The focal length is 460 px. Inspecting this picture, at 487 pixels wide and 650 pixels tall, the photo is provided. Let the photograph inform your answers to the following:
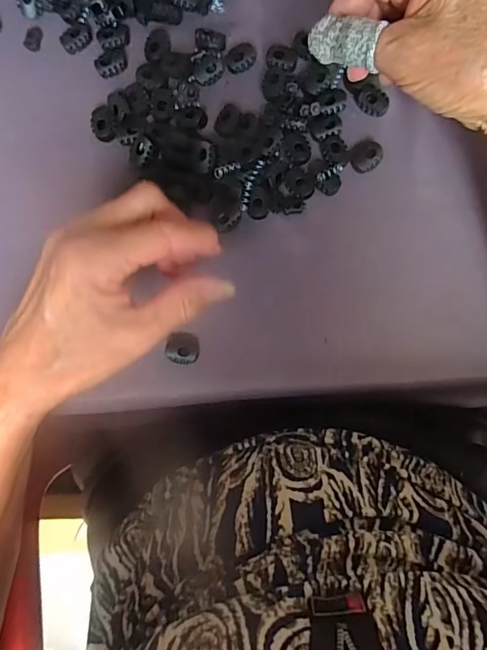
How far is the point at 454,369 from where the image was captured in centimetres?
30.4

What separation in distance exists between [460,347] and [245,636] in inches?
8.32

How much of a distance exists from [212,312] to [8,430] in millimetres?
140

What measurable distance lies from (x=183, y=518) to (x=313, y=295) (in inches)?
6.83

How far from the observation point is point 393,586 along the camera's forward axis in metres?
0.233

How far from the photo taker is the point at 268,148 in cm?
31.5

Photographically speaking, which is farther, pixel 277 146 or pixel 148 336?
pixel 277 146

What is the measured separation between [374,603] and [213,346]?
17.7cm

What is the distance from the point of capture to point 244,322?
324 millimetres

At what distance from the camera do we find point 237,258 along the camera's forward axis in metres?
0.321

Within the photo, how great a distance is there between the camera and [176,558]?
30.1 centimetres

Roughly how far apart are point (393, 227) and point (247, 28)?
0.597 feet

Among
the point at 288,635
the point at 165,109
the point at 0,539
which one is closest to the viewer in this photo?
the point at 288,635

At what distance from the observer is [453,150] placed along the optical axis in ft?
1.001

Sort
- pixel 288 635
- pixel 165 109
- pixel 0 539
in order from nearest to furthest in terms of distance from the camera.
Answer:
pixel 288 635, pixel 0 539, pixel 165 109

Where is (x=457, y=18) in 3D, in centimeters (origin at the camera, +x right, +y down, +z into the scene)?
(10.3, -14.7, 20.9)

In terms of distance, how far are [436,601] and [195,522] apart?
15.0cm

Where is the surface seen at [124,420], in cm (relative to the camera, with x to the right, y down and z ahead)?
(-9.5, 7.6, 38.0)

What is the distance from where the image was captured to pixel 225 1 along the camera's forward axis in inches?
13.04

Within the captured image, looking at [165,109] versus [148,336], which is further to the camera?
[165,109]

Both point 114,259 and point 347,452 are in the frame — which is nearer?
point 114,259

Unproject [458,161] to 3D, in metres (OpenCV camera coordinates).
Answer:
(0.148, -0.113, 0.305)

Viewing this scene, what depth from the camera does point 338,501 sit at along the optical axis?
0.937 feet
